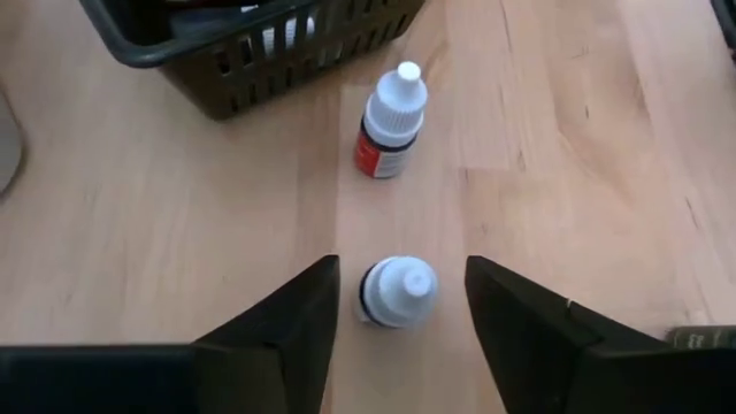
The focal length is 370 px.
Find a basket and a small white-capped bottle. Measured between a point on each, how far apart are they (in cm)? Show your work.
Basket: at (231, 63), depth ~ 10.2 cm
Small white-capped bottle: at (392, 122), depth ~ 10.4 cm
Gap across the image ~ 4.7 cm
Depth gap = 10.4 - 10.2 = 0.2 cm
Straight-line distance = sqrt(gap across the image**2 + depth gap**2) = sqrt(4.7**2 + 0.2**2) = 4.7 cm
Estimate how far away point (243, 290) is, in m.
0.119
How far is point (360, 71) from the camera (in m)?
0.153
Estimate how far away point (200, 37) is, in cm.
8.7
